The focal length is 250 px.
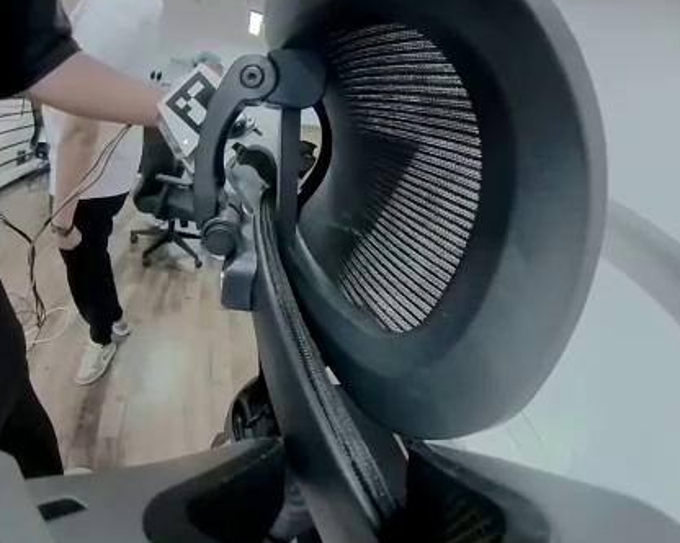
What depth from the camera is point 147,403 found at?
0.798 m

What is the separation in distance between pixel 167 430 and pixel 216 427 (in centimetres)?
20.4

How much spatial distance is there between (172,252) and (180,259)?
4.61 inches

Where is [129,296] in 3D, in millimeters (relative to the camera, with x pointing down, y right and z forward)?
(98, -1259, 1237)

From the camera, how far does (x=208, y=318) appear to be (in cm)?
135.5

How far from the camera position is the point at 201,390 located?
96.8cm

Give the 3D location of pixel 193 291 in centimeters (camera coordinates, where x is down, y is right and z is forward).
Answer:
(10.5, -95.4, 149.0)

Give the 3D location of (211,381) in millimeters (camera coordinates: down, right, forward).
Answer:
(504, -623, 1026)

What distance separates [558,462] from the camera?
392mm

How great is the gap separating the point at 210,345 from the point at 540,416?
56.88 inches

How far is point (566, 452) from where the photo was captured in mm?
402

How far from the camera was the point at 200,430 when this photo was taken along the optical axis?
803 millimetres

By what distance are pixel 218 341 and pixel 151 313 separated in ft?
1.435

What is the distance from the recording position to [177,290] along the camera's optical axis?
144.5cm

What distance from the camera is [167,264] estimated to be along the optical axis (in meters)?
1.616

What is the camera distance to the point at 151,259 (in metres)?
1.589

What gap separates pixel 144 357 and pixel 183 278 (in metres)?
0.696

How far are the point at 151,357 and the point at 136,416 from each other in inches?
12.52
